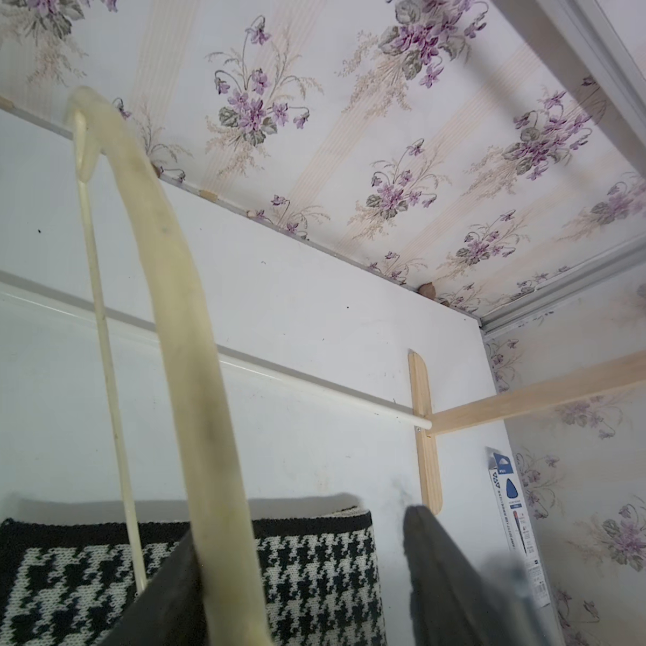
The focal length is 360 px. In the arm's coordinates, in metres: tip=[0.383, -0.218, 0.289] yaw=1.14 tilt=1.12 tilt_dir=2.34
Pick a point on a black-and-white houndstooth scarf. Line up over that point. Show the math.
Black-and-white houndstooth scarf: at (51, 588)
Spot straight below the gripper: (115, 535)
Error right in the image ~ -0.032 m
Error up in the image ~ -0.029 m
Image right, in the arm's axes = (cos(yaw), sin(yaw)) = (cos(1.14), sin(1.14)) = (0.418, 0.909)
Image up, in the arm's axes = (-sin(yaw), cos(yaw)) = (-0.909, 0.418)
Move = error right * image right + error up * image up = -0.032 * (0.418, 0.909) + (-0.029) * (-0.909, 0.418) = (0.013, -0.041) m
Target = tip + move = (0.383, -0.218) + (0.013, -0.041) = (0.396, -0.259) m
Length of the move = sqrt(0.013**2 + (-0.041)**2) = 0.043 m
Lined up before the move (within 0.02 m)? 0.043 >= 0.02, so no
